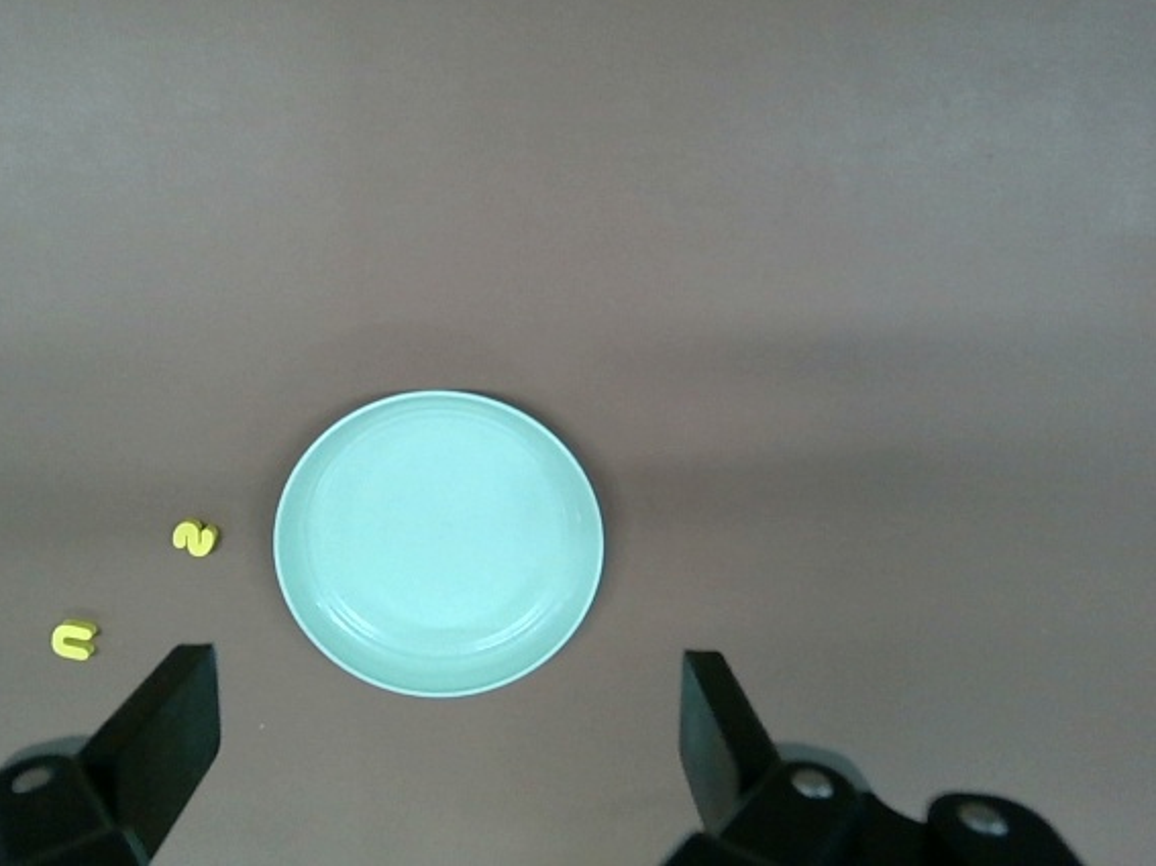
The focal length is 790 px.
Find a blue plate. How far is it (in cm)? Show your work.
Pixel: (437, 538)
Edges: (276, 544), (602, 544)
Size in pixels = 602 - 276 = 326 px
Physical size ≈ 19.8 cm
Distance from the camera = focal length * physical size / size in pixels = 790 * 19.8 / 326 = 48.0 cm
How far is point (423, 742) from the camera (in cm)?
53.2
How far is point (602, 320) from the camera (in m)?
0.48
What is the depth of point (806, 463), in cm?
49.7
